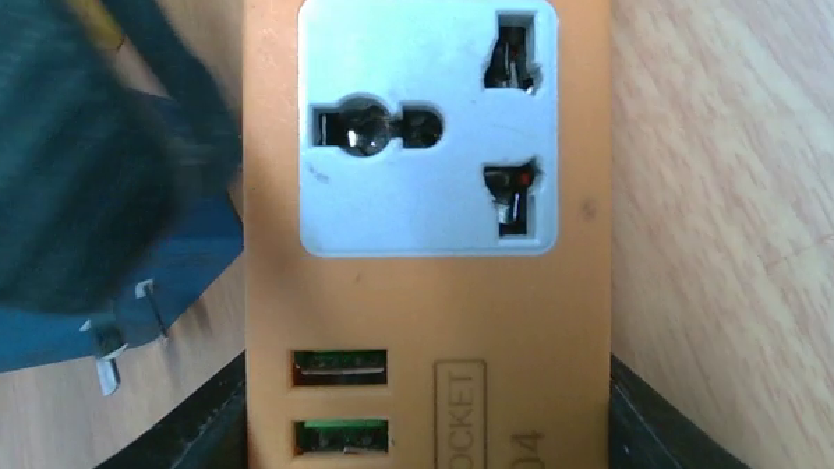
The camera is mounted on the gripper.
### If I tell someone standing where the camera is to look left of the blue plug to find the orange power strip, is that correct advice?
no

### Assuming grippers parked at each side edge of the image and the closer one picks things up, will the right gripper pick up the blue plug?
no

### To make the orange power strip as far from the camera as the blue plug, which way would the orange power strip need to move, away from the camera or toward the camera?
away from the camera

